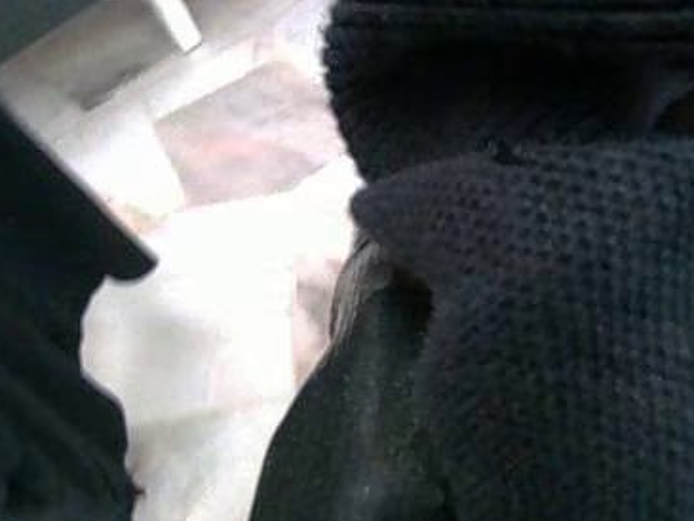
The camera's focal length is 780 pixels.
From this vantage point, how far off is point [170, 139] in cm? Round it.
123 cm
Which one is farther, camera-wise: point [240, 130] or point [390, 52]?
Point [240, 130]
What depth does the camera see point [308, 388] at in cm? Round it.
8 cm
What is the distance between the camera and point [200, 386] in cm? Round it.
100 cm
